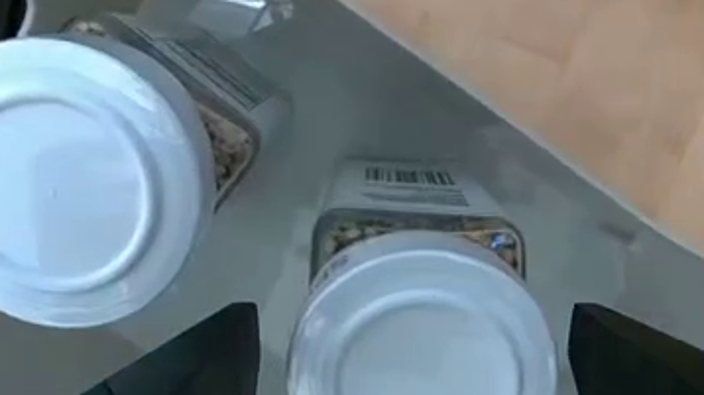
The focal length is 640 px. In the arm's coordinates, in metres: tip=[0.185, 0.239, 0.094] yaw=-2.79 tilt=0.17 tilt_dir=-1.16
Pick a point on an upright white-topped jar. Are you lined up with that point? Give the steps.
Upright white-topped jar: at (421, 358)
Spot straight below the gripper: (417, 339)
Offset right in the image ≈ 0.000 m
Offset up in the image ≈ 0.002 m
Image right, in the arm's axes = (cos(yaw), sin(yaw)) = (cos(-2.79), sin(-2.79)) = (-0.939, -0.344)
Image up, in the arm's axes = (-sin(yaw), cos(yaw)) = (0.344, -0.939)
Move = offset right * image right + offset up * image up = 0.000 * (-0.939, -0.344) + 0.002 * (0.344, -0.939) = (0.001, -0.002) m
Target = tip + move = (0.185, 0.239) + (0.001, -0.002) = (0.186, 0.237) m
Length of the move = sqrt(0.001^2 + (-0.002)^2) = 0.002 m
Lined up (within 0.02 m)? 0.002 < 0.02, so yes
